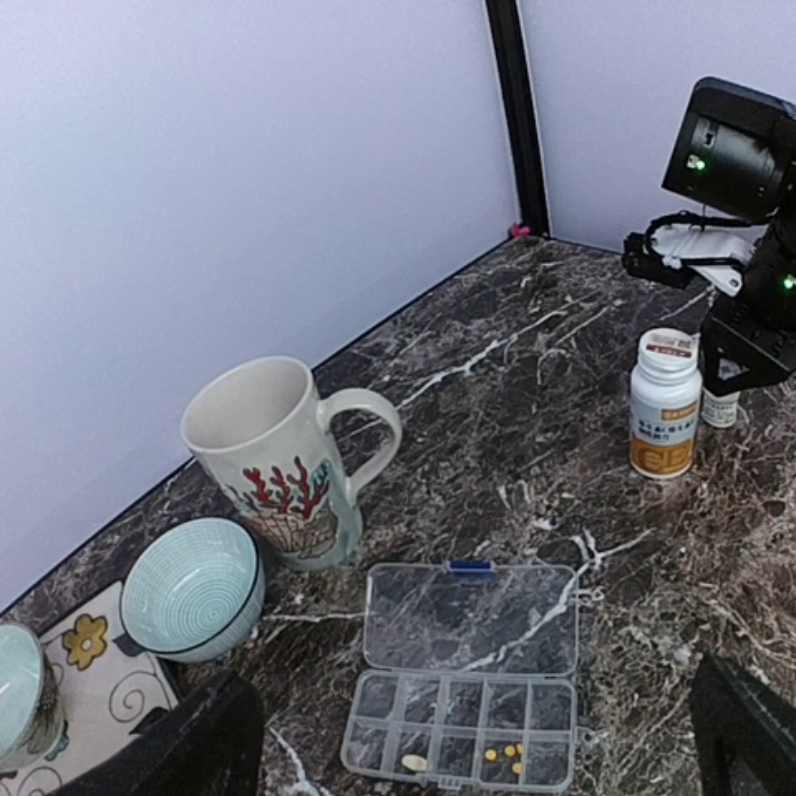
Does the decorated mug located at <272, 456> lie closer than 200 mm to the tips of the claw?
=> No
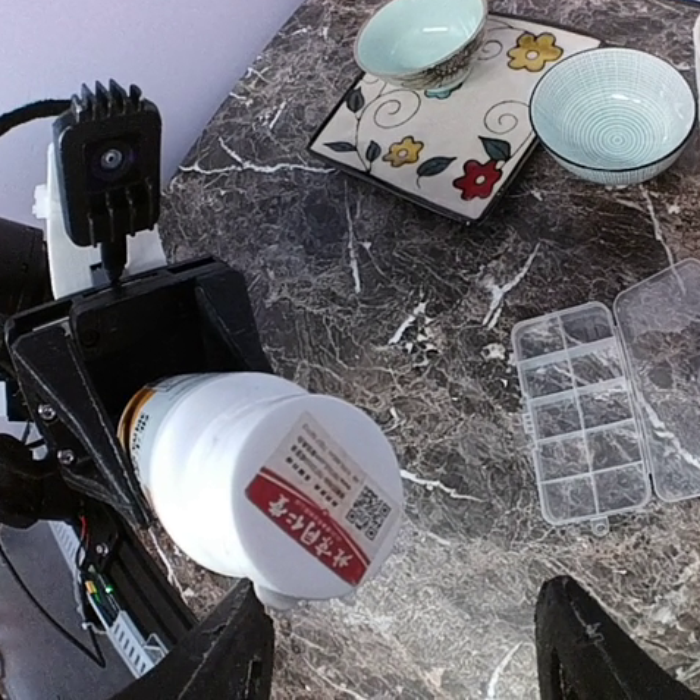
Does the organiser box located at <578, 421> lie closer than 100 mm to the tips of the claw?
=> No
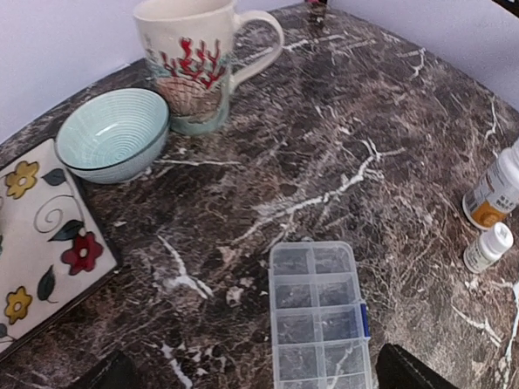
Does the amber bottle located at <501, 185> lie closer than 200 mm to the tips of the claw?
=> No
